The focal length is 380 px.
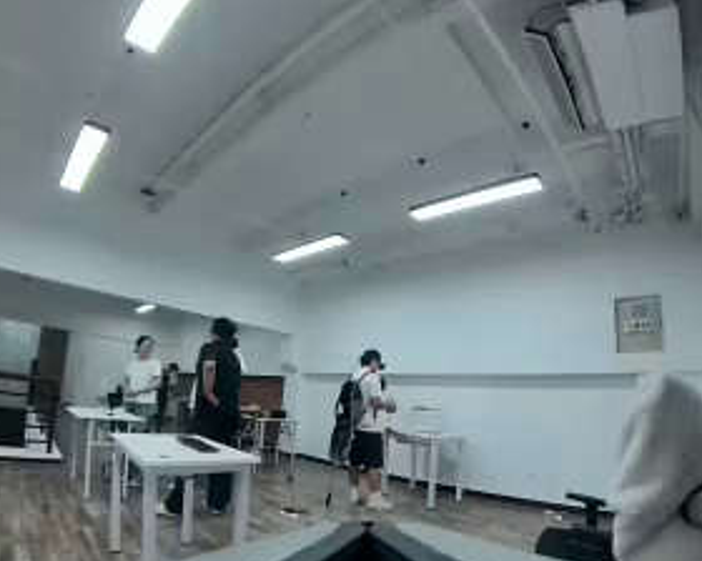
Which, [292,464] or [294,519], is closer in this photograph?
[294,519]

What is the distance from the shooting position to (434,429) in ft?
13.330

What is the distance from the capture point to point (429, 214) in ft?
11.301

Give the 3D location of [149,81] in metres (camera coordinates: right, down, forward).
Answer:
(-1.732, -1.779, 2.997)

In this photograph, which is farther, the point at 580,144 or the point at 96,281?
the point at 96,281

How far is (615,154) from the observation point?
2.800m

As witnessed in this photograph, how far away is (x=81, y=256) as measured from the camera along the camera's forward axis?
4171 millimetres

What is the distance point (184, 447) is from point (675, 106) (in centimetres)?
349.8

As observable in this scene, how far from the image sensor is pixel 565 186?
3.518 metres

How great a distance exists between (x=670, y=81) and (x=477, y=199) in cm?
167.9

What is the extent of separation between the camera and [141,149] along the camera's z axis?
12.571 feet

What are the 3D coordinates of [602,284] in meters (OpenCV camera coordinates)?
(2.606, -0.033, 3.523)

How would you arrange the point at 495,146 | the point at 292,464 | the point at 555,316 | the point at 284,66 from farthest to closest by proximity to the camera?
the point at 292,464
the point at 555,316
the point at 495,146
the point at 284,66

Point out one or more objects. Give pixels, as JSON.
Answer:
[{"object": "cloth", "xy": [663, 464]}]

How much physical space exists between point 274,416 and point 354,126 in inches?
146.99

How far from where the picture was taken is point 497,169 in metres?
3.557

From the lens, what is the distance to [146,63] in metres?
2.820

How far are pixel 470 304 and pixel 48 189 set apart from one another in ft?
17.411
